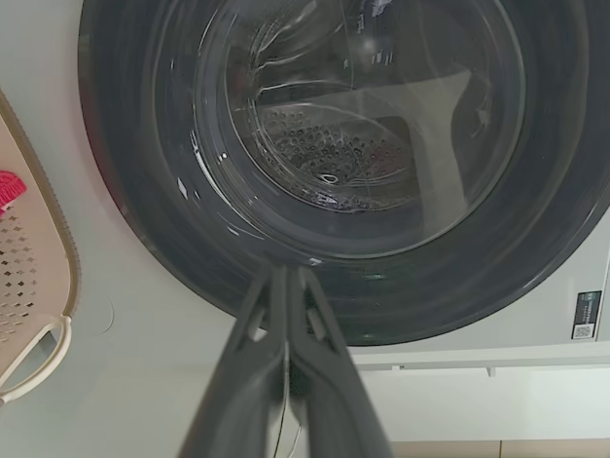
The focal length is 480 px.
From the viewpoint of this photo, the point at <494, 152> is 41.5 centimetres away.
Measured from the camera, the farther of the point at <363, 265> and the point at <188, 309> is the point at <188, 309>.
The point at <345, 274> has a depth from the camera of 45.9 centimetres.
